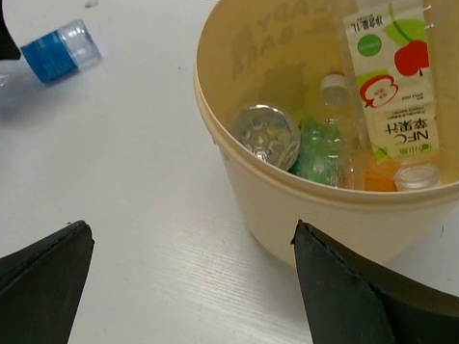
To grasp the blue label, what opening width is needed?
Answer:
0.064 m.
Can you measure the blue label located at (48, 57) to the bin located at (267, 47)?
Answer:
0.388 m.
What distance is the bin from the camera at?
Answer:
0.376 m.
